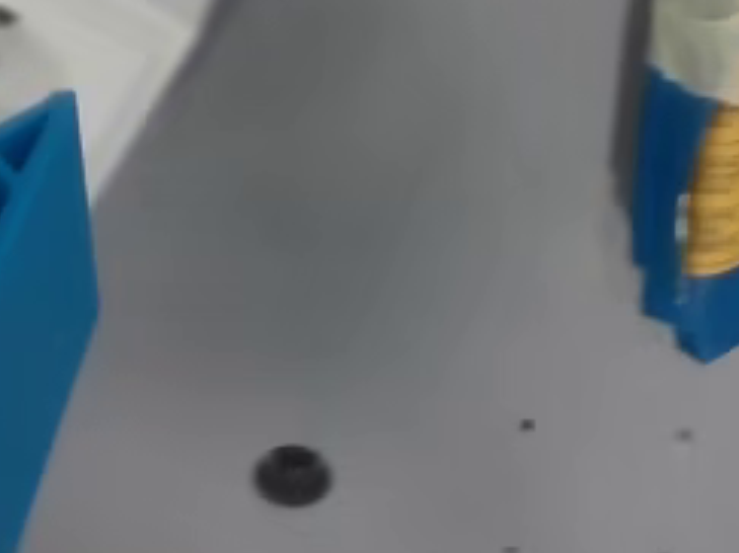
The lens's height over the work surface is 34 cm.
